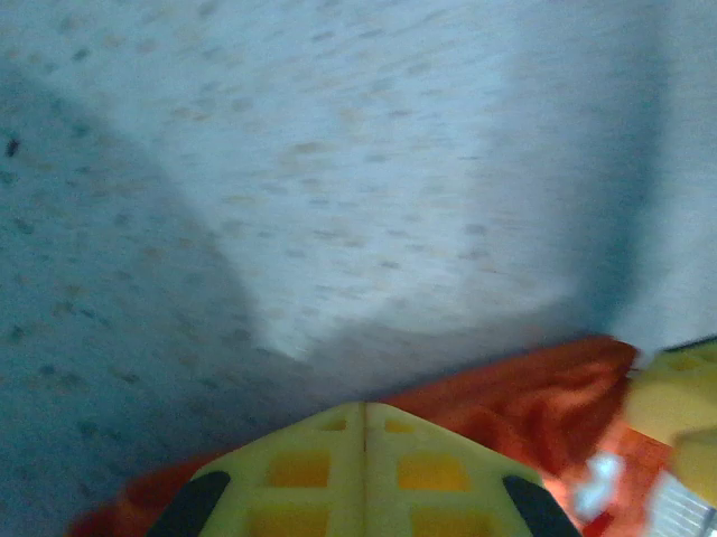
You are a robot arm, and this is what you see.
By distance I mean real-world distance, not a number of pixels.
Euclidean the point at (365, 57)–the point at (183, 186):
5cm.
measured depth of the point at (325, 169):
10cm.
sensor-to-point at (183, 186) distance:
8cm.
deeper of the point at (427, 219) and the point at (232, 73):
The point at (427, 219).
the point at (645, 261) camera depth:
24cm.
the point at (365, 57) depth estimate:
10cm.
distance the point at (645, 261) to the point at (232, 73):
24cm.
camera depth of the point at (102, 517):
8cm.
